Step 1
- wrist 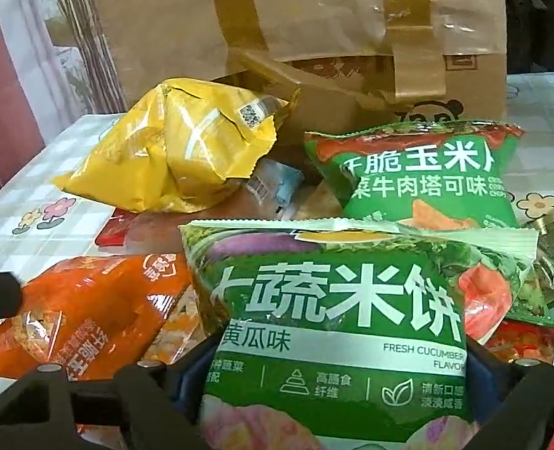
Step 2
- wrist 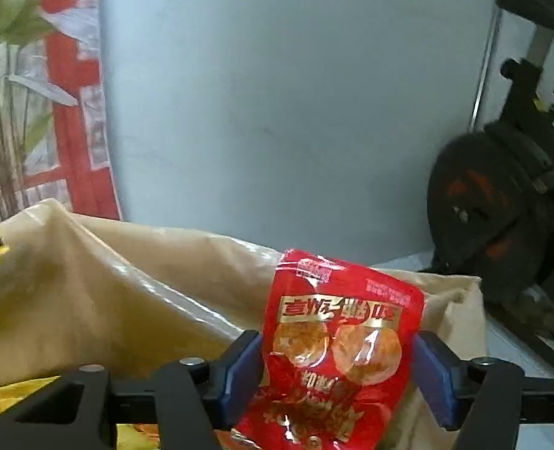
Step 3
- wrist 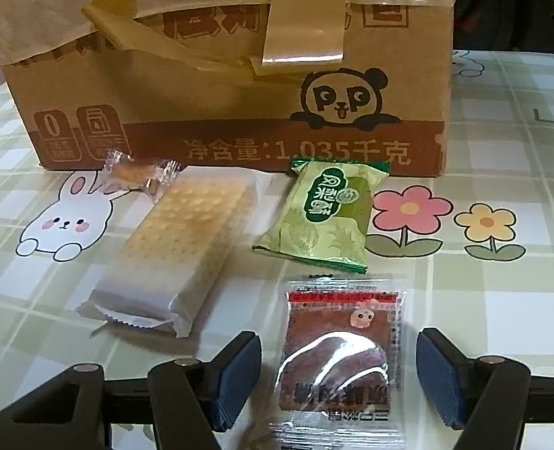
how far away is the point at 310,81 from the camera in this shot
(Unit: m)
0.215

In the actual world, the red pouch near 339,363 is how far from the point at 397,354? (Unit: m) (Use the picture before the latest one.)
0.018

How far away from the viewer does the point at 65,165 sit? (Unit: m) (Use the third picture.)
0.305

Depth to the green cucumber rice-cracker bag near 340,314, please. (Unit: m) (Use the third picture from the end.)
0.109

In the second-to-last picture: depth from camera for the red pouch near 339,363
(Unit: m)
0.133

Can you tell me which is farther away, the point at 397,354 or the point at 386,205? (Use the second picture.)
point at 386,205

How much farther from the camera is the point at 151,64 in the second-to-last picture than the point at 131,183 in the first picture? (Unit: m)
0.715

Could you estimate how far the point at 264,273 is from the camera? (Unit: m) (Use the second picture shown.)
0.247

